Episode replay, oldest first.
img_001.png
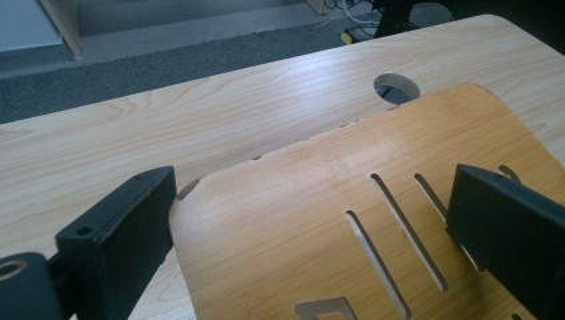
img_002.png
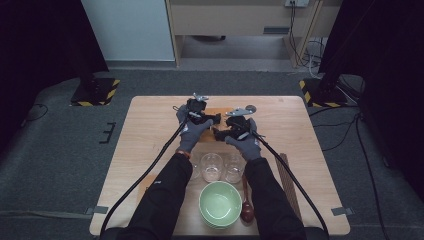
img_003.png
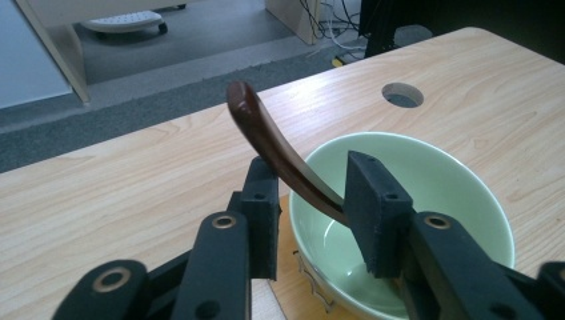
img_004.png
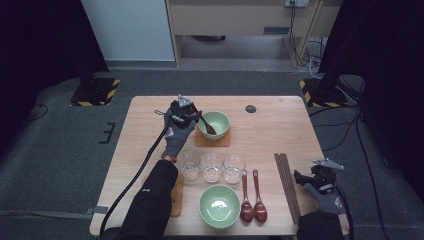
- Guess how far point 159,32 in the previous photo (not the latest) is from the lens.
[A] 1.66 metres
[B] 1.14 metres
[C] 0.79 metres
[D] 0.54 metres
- [A]
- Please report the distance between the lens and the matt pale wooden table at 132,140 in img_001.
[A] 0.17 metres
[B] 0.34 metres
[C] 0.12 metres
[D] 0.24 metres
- [D]
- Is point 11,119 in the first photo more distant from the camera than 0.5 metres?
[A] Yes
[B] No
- [A]
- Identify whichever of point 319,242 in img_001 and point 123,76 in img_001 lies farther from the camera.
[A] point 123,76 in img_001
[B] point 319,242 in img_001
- [A]
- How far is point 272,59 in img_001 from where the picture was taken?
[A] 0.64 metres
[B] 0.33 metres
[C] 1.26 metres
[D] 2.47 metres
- [C]
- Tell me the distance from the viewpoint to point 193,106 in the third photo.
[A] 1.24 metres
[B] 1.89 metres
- [A]
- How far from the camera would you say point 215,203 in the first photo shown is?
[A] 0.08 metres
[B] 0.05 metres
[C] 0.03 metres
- [A]
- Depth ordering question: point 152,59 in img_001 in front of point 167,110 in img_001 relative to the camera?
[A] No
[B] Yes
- [A]
